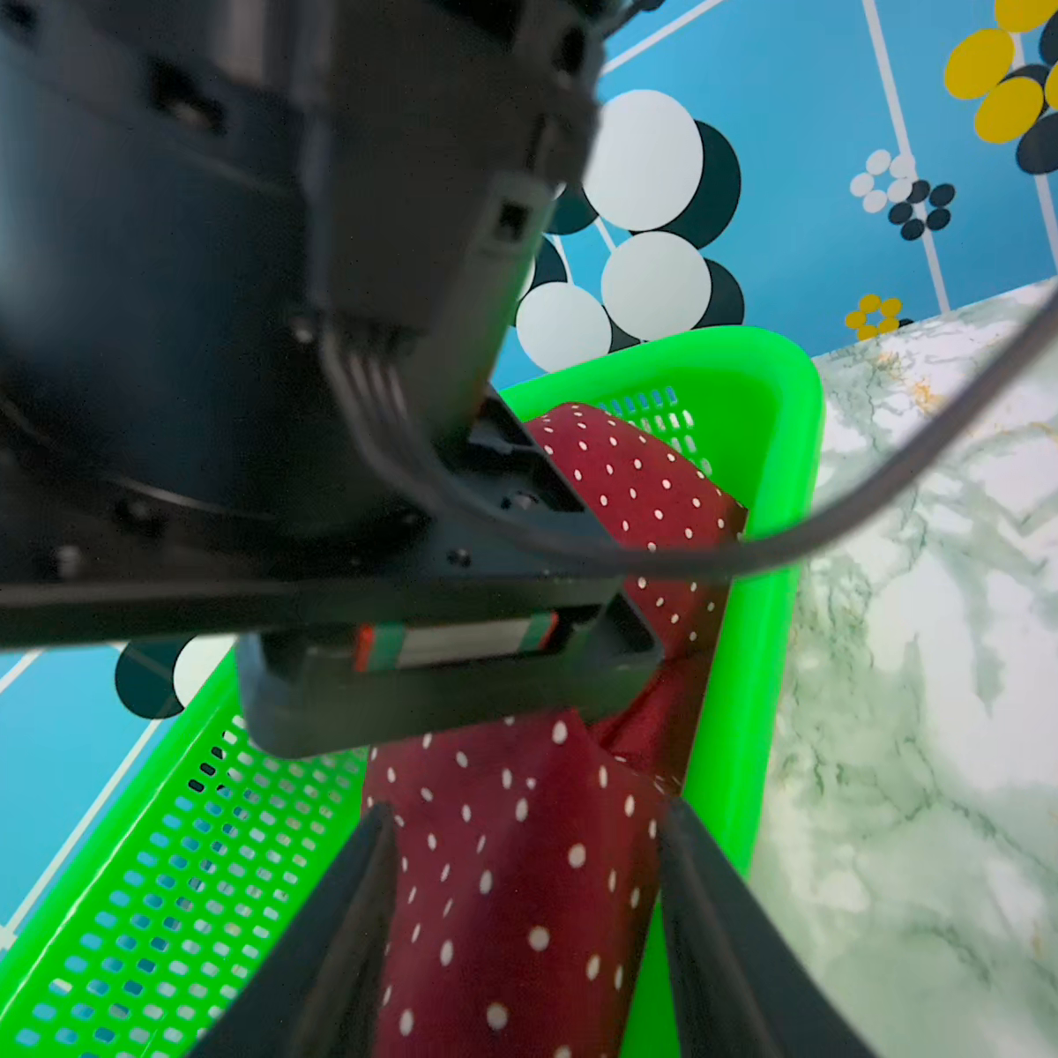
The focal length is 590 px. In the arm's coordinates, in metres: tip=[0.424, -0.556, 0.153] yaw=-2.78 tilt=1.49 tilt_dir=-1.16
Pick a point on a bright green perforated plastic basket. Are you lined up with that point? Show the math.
Bright green perforated plastic basket: pixel (178, 894)
Where the gripper would land if lowered vertically: below the image
Error right in the image ≈ -0.230 m
Error up in the image ≈ 0.083 m
Image right, in the arm's axes = (cos(yaw), sin(yaw)) = (cos(-2.78), sin(-2.78)) = (-0.935, -0.354)
Image up, in the arm's axes = (-sin(yaw), cos(yaw)) = (0.354, -0.935)
Move = error right × image right + error up × image up = -0.230 × (-0.935, -0.354) + 0.083 × (0.354, -0.935) = (0.244, 0.004) m
Goal = tip + move = (0.424, -0.556) + (0.244, 0.004) = (0.668, -0.552) m
Length of the move = √(0.244² + 0.004²) = 0.244 m
Lined up (within 0.02 m)? 0.244 ≥ 0.02, so no
